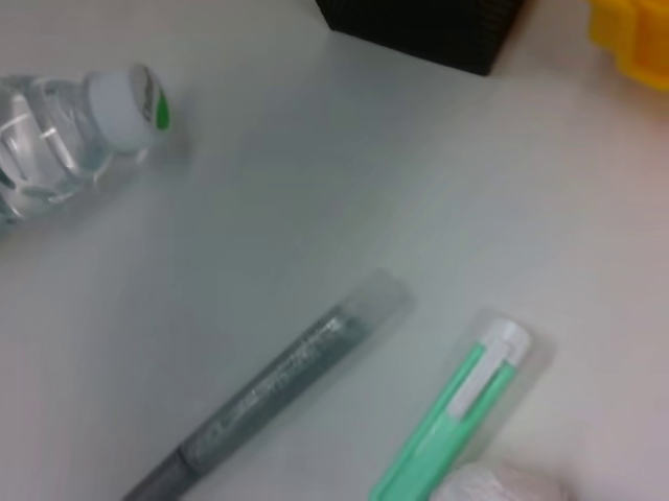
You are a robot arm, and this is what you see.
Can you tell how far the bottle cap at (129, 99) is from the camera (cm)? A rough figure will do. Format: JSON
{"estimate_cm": 23}
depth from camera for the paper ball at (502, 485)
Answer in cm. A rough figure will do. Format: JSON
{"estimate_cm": 19}
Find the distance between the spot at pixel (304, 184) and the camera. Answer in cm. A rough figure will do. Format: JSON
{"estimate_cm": 25}
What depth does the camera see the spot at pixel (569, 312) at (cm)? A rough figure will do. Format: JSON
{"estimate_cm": 21}
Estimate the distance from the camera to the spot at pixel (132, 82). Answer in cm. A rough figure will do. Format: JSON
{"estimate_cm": 23}
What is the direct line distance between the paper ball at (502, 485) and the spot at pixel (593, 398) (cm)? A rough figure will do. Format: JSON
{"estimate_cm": 4}
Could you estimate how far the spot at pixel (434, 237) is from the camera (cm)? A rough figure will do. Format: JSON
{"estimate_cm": 23}
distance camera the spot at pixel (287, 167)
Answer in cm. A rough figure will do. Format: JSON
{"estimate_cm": 25}
